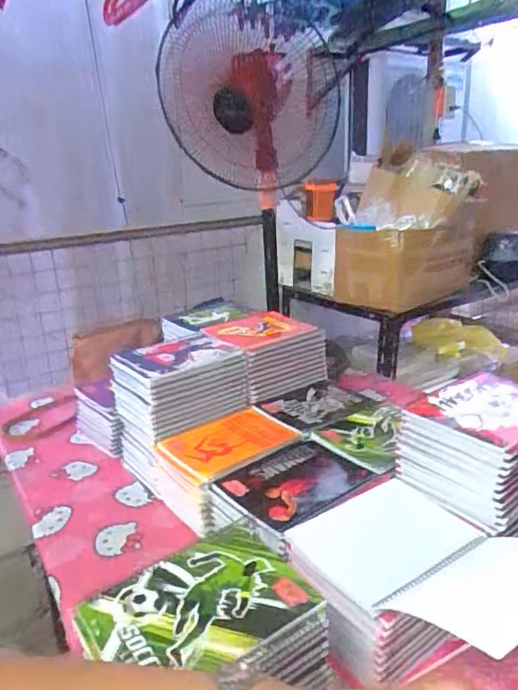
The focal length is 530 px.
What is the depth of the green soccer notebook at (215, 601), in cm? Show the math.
Edge pixels: (74, 610), (327, 634)
True size ≈ 25.1 cm
Size in pixels = √((327 - 74)² + (634 - 610)²) = 254 px
Distance from the camera = focal length · true size / size in pixels = 530 · 25.1 / 254 = 52.4 cm
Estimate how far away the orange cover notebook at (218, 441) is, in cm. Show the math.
Edge pixels: (154, 449), (299, 433)
True size ≈ 24.4 cm
Size in pixels = √((299 - 154)² + (449 - 433)²) = 146 px
Distance from the camera = focal length · true size / size in pixels = 530 · 24.4 / 146 = 88.6 cm
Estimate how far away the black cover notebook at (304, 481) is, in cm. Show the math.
Edge pixels: (212, 492), (376, 476)
True size ≈ 24.3 cm
Size in pixels = √((376 - 212)² + (492 - 476)²) = 165 px
Distance from the camera = focal length · true size / size in pixels = 530 · 24.3 / 165 = 78.1 cm
